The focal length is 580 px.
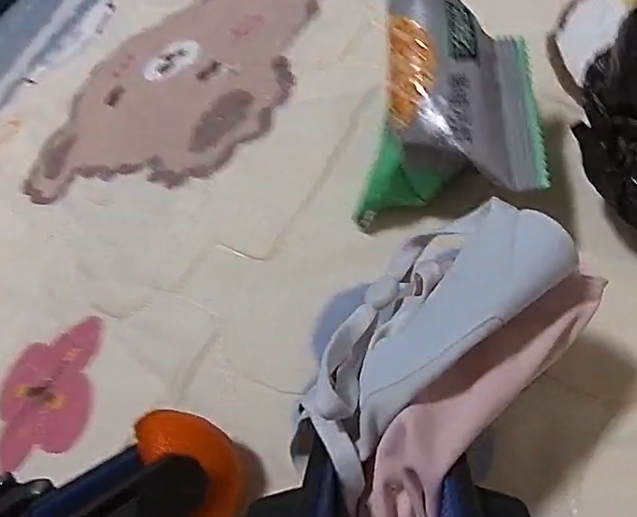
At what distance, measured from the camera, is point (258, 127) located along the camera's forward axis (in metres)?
0.266

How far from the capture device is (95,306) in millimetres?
259

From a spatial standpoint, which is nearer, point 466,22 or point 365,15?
point 466,22

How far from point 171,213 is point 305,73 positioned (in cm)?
9.3

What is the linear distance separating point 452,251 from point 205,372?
114 mm

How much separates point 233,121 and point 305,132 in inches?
1.99

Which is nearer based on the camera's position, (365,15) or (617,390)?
(617,390)

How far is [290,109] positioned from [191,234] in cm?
7.3

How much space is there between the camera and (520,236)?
0.112 meters

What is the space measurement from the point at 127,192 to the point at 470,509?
0.260 m

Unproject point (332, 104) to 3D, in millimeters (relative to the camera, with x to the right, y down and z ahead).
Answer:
(5, -68, 249)

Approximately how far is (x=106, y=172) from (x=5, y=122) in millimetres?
229

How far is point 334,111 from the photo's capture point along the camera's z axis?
24.5 cm

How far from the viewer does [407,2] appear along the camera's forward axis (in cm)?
17.4

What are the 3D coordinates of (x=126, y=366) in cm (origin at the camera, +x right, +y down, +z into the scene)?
(-8.0, 4.3, 22.7)

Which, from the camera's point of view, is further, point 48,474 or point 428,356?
point 48,474

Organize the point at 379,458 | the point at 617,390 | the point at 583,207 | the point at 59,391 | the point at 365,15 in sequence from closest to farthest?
1. the point at 379,458
2. the point at 617,390
3. the point at 583,207
4. the point at 59,391
5. the point at 365,15

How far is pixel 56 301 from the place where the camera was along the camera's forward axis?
0.280 metres

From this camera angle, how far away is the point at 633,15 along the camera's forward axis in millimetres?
132

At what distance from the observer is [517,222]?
11.5 centimetres

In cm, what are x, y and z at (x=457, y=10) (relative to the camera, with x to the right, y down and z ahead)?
(4.2, -8.0, 16.9)

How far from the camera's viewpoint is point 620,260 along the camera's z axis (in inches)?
5.92

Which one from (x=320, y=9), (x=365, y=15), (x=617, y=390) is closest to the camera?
(x=617, y=390)
